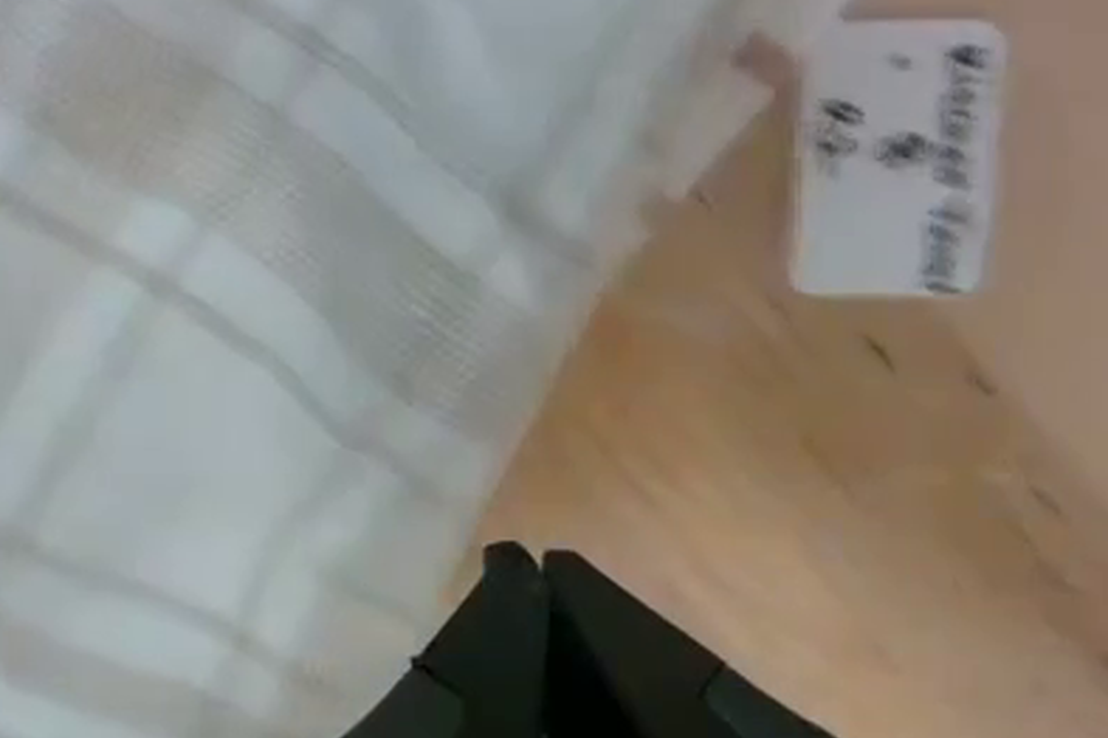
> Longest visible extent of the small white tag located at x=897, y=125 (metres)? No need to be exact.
Best guess, 0.05 metres.
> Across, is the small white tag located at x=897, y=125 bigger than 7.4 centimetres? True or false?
false
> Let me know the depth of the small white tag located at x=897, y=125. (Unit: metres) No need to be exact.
0.17 metres.
